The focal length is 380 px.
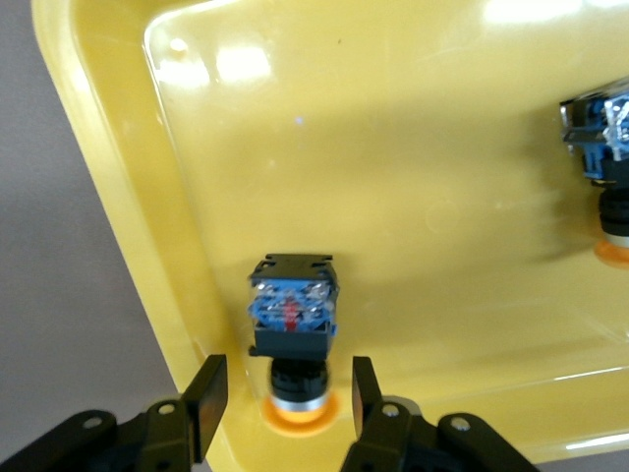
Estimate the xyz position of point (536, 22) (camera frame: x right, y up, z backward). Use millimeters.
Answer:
(90, 88, -154)

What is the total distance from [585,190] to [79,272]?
24.8 cm

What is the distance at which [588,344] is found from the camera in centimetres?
20.6

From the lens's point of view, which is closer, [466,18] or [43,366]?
[466,18]

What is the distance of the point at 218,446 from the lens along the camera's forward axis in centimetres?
19.0

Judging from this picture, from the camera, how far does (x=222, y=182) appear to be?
174 millimetres

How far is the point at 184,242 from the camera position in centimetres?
17.3

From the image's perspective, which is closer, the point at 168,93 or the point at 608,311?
the point at 168,93

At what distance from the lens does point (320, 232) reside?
0.183 m

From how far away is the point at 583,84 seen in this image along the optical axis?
0.533 feet

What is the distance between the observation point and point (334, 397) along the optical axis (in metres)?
0.184

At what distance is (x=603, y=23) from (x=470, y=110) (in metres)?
0.061

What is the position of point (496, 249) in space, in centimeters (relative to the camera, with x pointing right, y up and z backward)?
(8.9, -0.6, -18.7)

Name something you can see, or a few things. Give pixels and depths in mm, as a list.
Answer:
- yellow button (293, 325): 164 mm
- tray floor (393, 147): 170 mm

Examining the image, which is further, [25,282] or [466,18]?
[25,282]

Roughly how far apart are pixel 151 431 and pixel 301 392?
0.256 ft

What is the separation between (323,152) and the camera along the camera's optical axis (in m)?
0.170

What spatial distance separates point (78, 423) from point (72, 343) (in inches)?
4.51
